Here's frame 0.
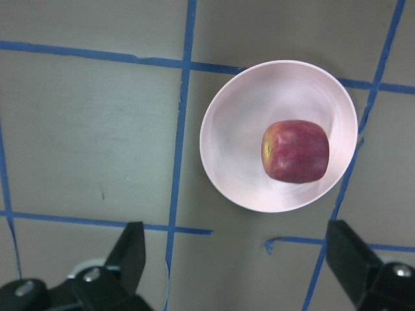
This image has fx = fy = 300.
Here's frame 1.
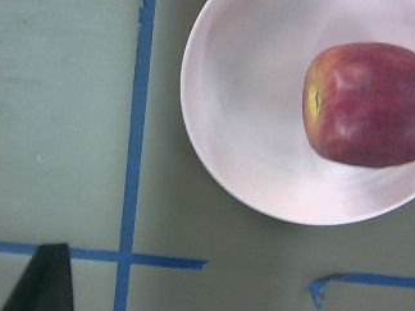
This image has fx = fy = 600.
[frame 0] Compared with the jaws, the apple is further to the right in the image.
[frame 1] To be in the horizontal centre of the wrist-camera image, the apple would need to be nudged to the left.
